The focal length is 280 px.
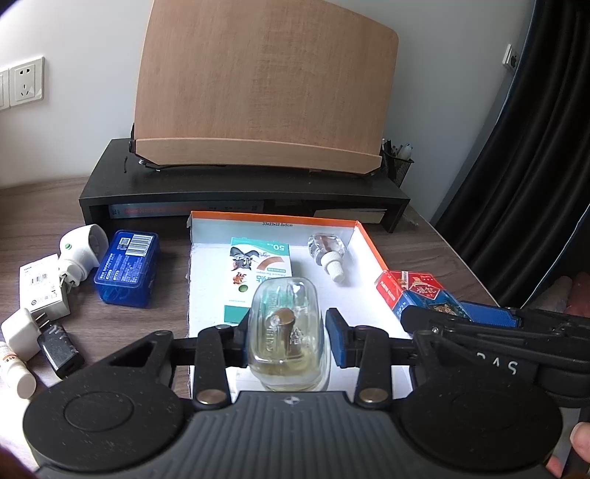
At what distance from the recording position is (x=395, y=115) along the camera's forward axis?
564 millimetres

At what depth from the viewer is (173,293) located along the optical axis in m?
0.284

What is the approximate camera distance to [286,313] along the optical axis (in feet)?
0.403

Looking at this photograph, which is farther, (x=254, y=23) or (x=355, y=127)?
(x=355, y=127)

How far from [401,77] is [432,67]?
10.5 cm

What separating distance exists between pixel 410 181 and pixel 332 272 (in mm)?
554

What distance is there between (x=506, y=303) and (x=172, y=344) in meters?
0.910

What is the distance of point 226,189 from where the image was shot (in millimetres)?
323

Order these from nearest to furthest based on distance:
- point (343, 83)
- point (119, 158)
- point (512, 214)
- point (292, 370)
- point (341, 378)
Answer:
point (292, 370), point (341, 378), point (119, 158), point (343, 83), point (512, 214)

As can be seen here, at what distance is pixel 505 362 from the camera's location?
0.259ft

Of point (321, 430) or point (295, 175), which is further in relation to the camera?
point (295, 175)

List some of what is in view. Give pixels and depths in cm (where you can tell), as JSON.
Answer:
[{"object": "shallow cardboard tray", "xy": [359, 292], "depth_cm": 35.1}, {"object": "jar", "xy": [286, 332], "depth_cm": 11.9}, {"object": "teal plaster box", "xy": [260, 273]}, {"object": "black riser", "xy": [243, 192], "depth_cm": 32.9}, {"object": "curved plywood board", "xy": [266, 85], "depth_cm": 32.8}, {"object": "glossy blue plastic case", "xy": [127, 273], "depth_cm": 24.6}]

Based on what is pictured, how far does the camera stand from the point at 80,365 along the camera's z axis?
7.31 inches

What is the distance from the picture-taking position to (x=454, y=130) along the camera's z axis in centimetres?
64.9

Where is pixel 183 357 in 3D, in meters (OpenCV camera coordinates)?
(-0.042, 0.040, 0.093)

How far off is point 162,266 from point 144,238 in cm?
4.1

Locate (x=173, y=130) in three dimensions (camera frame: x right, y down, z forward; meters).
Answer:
(-0.158, -0.159, 0.312)

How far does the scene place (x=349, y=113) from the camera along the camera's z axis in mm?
392
